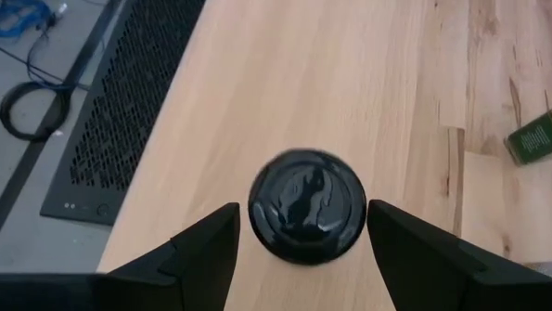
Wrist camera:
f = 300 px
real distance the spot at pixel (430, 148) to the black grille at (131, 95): 23.1 inches.
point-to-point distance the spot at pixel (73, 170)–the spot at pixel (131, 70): 9.7 inches.
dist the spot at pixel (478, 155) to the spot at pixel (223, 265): 15.8 inches.
